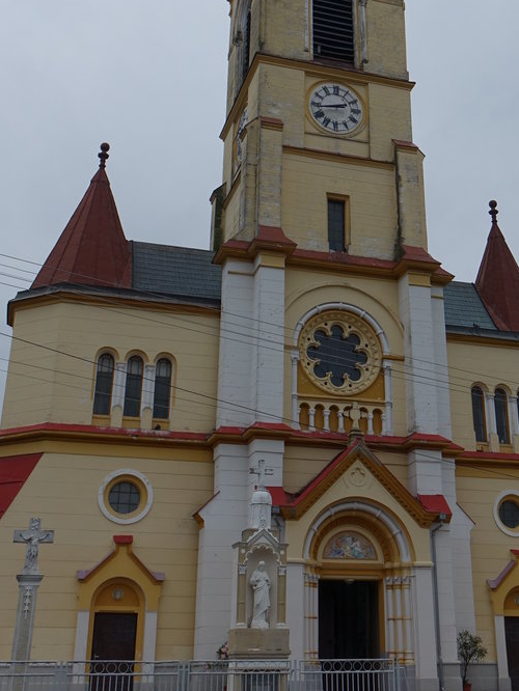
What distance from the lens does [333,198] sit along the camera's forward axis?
29.6m

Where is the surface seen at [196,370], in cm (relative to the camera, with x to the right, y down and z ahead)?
(-182, 71, 2716)

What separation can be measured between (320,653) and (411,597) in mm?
3499

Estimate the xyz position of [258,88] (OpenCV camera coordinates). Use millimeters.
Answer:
(-38, -8559, 29733)

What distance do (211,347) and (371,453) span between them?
582cm

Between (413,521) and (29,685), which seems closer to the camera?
(29,685)

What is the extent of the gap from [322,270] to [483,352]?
6172 mm

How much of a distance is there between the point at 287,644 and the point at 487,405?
13061 mm

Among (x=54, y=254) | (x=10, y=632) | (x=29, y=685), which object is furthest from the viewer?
(x=54, y=254)

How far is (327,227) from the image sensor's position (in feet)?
95.3

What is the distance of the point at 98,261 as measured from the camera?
93.7ft

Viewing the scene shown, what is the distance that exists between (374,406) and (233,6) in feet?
62.7

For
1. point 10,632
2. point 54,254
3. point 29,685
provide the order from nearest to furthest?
point 29,685 < point 10,632 < point 54,254

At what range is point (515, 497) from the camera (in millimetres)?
28245

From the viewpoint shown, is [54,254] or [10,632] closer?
[10,632]

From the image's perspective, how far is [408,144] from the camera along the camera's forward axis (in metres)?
30.5

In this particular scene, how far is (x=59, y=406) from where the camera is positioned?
25905mm

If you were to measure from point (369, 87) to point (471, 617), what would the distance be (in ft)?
57.4

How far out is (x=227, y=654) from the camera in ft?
63.7

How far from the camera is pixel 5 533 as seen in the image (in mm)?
24664

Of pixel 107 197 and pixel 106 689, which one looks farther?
pixel 107 197

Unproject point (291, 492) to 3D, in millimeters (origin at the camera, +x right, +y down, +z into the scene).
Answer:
(891, 3953, 25378)

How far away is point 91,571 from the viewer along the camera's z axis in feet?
80.6
